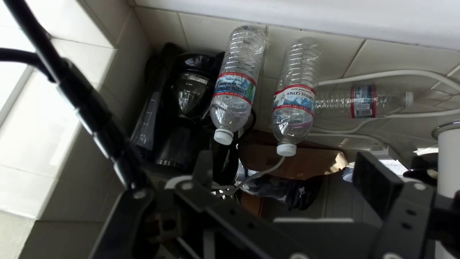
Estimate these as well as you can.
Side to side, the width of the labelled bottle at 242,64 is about 62 millimeters.
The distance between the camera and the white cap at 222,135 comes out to 392 millimeters.
